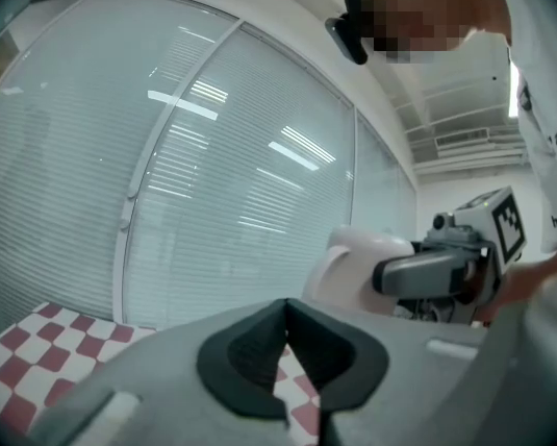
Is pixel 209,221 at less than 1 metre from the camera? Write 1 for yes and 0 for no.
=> 1
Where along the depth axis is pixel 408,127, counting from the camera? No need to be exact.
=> Roughly 203 centimetres.
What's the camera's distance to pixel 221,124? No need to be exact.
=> Roughly 55 centimetres.
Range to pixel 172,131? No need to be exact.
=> Roughly 45 centimetres.
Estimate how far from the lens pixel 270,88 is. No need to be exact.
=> Roughly 67 centimetres.
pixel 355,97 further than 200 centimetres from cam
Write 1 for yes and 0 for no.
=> 0
